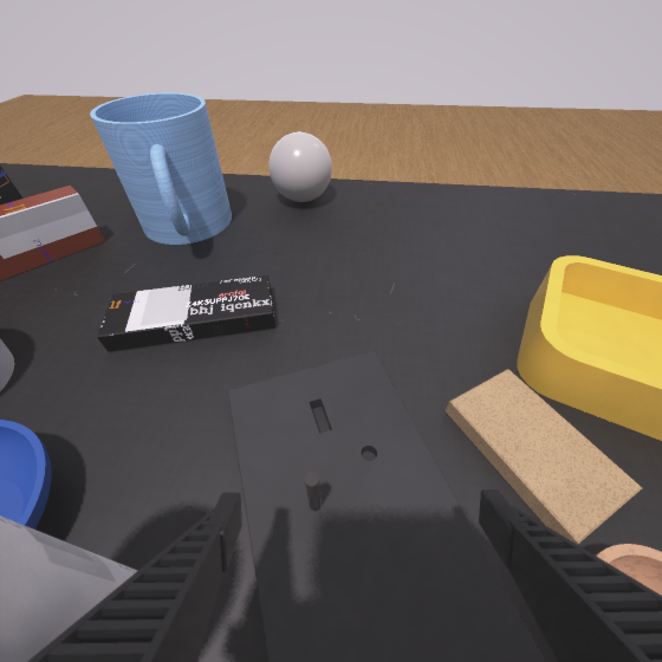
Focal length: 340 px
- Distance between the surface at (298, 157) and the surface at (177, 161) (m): 0.106 meters
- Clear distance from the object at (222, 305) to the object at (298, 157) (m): 0.122 meters
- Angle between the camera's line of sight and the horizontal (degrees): 47 deg
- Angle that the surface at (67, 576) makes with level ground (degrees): 90 deg
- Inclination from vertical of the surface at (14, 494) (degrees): 89 deg
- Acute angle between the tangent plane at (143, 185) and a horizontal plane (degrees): 90 deg
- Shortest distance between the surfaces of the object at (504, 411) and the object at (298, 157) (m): 0.241 meters
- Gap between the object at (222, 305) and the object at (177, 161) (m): 0.050 meters
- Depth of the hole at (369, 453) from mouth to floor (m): 0.007 meters
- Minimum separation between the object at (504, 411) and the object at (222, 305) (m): 0.122 meters
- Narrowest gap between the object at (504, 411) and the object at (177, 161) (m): 0.226 meters
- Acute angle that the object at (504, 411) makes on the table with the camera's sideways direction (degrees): 61 deg
